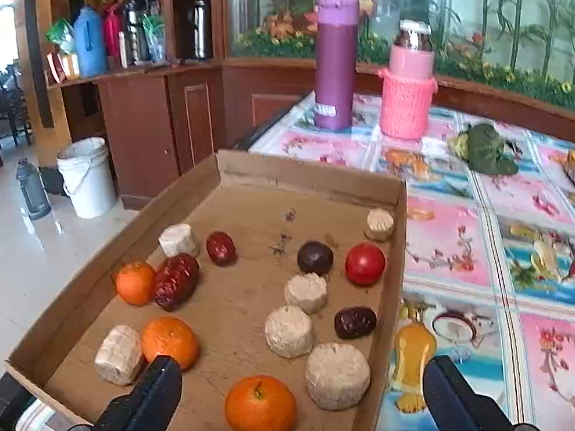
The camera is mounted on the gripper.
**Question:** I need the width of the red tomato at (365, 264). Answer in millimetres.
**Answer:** 31 millimetres

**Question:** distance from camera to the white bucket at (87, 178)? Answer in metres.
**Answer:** 1.579 metres

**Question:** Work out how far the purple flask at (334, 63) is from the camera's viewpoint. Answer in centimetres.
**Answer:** 47.8 centimetres

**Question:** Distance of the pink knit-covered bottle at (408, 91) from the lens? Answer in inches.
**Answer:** 18.4 inches

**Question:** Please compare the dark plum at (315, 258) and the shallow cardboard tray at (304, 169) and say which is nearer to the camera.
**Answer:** the dark plum

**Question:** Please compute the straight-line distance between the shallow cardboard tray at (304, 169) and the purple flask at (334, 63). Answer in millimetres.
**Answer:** 244 millimetres

